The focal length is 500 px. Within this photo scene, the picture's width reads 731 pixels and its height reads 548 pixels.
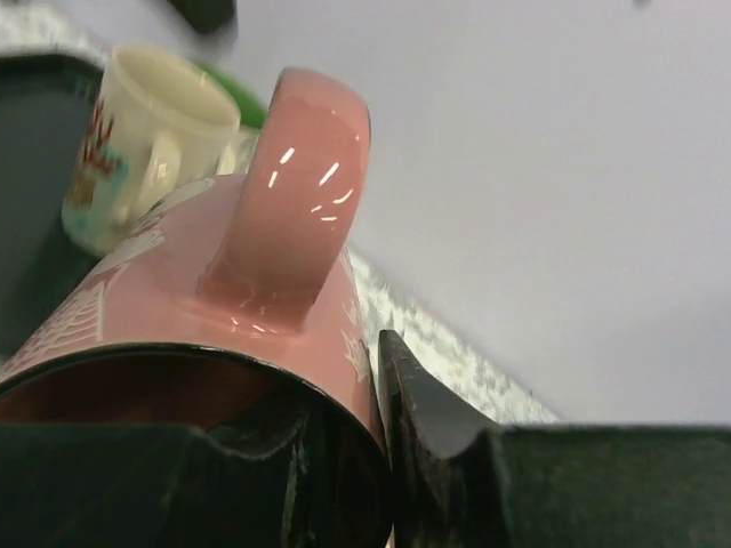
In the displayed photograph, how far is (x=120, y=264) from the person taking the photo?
0.343ft

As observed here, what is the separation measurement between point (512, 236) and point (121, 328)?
1.841 ft

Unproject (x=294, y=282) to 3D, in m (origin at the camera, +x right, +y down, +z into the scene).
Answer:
(-0.012, 0.002, 0.086)

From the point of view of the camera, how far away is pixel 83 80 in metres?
0.519

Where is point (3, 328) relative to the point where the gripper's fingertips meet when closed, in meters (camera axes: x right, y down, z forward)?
(-0.216, 0.013, 0.144)

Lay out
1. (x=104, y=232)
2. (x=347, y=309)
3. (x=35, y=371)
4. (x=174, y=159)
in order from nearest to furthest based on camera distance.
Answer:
(x=35, y=371) → (x=347, y=309) → (x=174, y=159) → (x=104, y=232)

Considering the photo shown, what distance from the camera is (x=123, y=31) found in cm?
59.1

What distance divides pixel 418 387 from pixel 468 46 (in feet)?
1.649

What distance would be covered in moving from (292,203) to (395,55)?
50.9 centimetres

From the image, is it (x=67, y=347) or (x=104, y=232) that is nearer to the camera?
(x=67, y=347)

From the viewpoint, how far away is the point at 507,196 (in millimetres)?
576

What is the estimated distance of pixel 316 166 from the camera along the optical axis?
8.3cm

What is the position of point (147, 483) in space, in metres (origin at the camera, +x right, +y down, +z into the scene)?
(-0.014, 0.013, 0.031)

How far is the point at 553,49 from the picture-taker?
19.66 inches

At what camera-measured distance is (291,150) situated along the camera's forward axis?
82 mm

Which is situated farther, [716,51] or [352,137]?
[716,51]

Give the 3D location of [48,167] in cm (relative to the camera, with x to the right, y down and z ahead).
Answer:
(-26.4, -8.9, 40.8)

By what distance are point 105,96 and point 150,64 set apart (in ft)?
0.189

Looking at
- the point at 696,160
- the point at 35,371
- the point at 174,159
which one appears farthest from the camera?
the point at 696,160

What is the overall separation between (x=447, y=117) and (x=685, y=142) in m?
0.247

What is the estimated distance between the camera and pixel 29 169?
0.394m

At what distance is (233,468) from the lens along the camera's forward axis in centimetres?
4.2

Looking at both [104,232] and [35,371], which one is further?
[104,232]

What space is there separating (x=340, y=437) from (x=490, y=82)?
0.507 meters

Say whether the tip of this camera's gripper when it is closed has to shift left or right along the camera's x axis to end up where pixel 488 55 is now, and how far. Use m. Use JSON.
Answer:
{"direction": "right", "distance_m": 0.129}

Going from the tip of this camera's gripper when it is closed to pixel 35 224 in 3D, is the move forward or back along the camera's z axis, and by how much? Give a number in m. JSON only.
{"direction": "forward", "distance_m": 0.212}

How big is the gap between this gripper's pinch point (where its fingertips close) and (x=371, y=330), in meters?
0.399
